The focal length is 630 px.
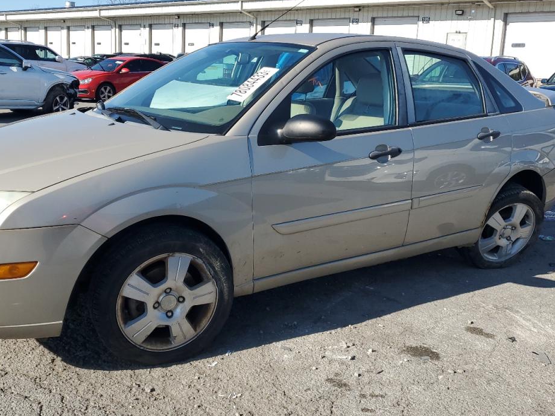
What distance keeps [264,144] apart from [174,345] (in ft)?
3.82

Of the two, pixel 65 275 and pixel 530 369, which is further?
pixel 530 369

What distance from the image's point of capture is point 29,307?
9.31 feet

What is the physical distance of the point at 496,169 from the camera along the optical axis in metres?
4.62

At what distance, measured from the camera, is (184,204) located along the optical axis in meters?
3.10

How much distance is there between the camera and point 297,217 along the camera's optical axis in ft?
11.7

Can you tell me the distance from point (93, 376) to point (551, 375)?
93.8 inches

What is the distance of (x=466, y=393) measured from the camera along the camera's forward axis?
3175 millimetres

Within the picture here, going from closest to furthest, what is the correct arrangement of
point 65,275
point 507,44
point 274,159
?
point 65,275 < point 274,159 < point 507,44

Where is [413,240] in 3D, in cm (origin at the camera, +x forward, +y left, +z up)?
(428, -91, -22)

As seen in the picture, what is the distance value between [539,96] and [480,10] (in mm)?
21517

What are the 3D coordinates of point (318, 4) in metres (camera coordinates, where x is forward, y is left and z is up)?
(28.21, -1.82, 9.12)

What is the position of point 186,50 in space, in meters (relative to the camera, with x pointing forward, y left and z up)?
(34.64, 5.04, 8.75)

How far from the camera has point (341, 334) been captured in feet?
12.2

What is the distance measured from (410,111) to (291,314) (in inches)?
59.9

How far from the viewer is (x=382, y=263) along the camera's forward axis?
4.69 metres

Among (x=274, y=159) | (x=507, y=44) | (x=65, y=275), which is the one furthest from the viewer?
(x=507, y=44)

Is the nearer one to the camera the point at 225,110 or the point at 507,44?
the point at 225,110

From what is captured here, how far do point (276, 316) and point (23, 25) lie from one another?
46380 mm

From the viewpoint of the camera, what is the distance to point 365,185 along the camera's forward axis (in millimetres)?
3824

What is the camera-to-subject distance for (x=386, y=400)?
10.1 feet

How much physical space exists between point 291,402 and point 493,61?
16.2 meters
